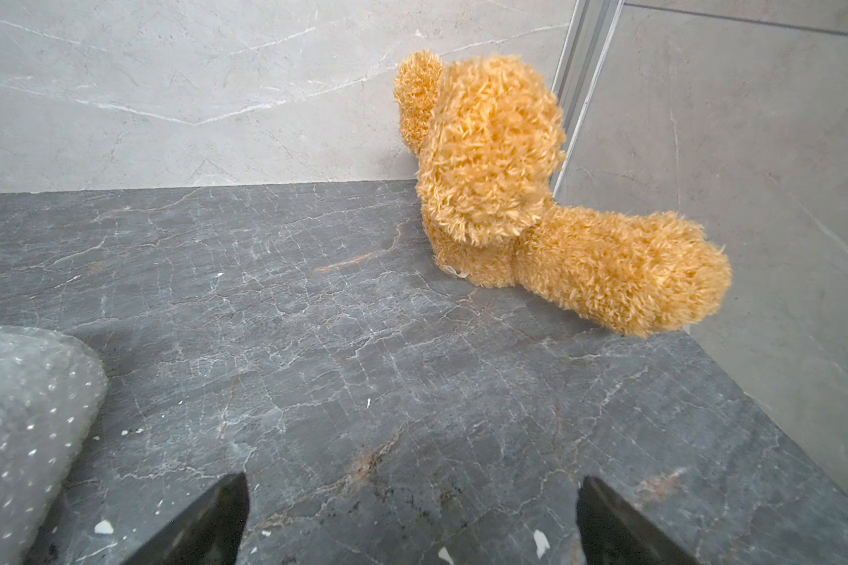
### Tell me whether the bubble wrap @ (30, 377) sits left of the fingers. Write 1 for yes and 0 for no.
1

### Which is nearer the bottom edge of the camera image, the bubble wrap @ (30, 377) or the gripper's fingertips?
The gripper's fingertips are closer to the bottom edge than the bubble wrap @ (30, 377).

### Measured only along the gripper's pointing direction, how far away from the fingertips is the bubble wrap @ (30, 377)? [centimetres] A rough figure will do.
Around 6 cm forward.

